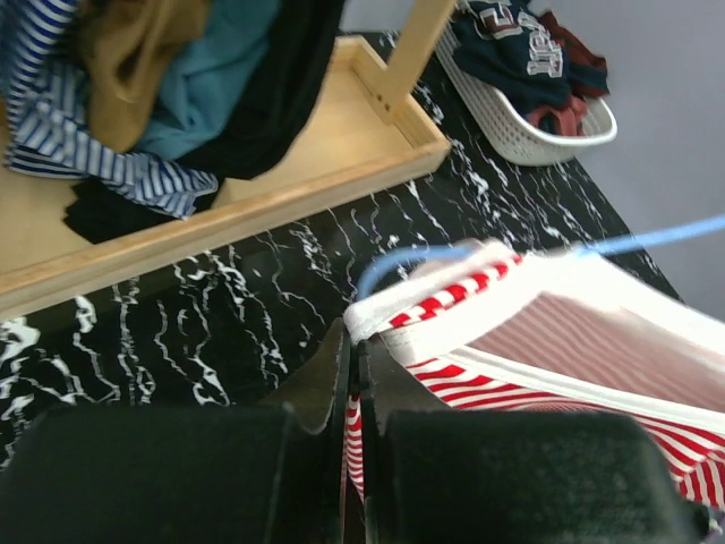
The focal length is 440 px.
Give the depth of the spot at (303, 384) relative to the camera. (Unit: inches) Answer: 3.6 in
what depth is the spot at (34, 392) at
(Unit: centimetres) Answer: 36.8 cm
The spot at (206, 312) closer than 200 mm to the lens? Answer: no
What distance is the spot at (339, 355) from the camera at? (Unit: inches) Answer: 4.3 in
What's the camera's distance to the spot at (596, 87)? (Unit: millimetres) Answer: 733 mm
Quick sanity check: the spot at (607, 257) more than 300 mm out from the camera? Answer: yes
